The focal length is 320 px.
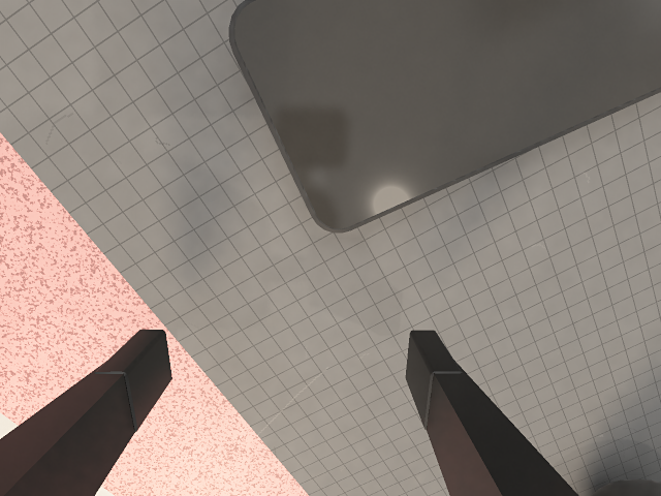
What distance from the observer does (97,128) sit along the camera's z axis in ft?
0.33

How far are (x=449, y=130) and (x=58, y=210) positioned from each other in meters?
0.13

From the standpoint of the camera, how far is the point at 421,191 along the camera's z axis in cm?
10.2

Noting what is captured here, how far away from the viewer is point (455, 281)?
122mm

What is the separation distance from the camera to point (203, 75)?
96 mm

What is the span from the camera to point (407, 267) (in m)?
0.12

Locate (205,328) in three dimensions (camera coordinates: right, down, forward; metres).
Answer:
(-0.048, 0.031, 0.123)

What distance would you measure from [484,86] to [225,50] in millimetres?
78

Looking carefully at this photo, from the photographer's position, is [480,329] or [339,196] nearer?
[339,196]

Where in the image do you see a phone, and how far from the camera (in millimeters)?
(433, 88), 93 millimeters

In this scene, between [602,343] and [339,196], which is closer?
[339,196]

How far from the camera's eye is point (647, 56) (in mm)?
94

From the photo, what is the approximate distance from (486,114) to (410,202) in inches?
1.34

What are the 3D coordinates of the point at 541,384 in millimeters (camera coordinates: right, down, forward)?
(93, 60, 140)

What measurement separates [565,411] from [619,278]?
6.6 centimetres

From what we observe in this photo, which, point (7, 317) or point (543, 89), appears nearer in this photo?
point (543, 89)

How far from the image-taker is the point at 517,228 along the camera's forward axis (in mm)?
117

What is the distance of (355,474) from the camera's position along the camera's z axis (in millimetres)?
151
